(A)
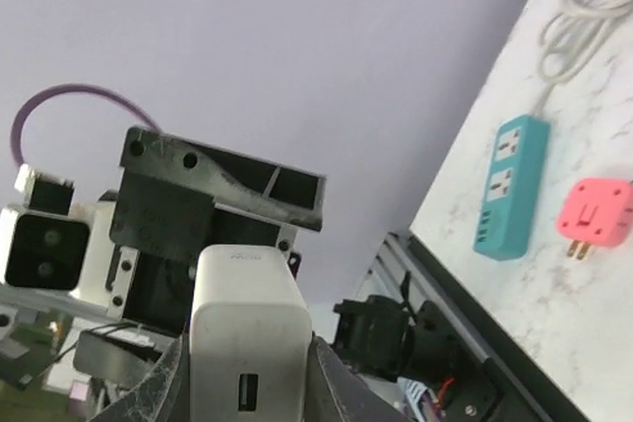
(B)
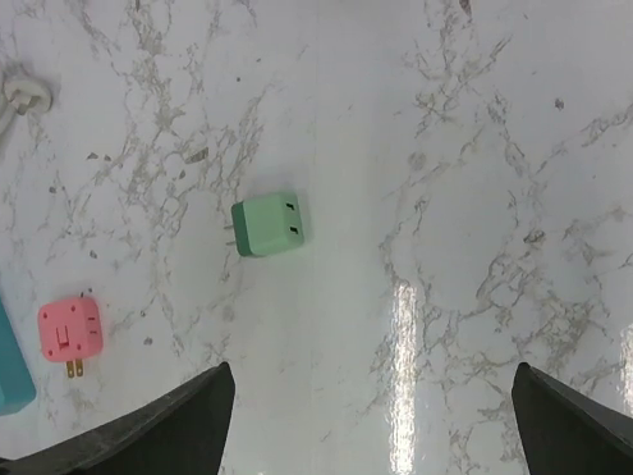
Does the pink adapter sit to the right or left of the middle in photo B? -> Left
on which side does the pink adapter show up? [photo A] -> Right
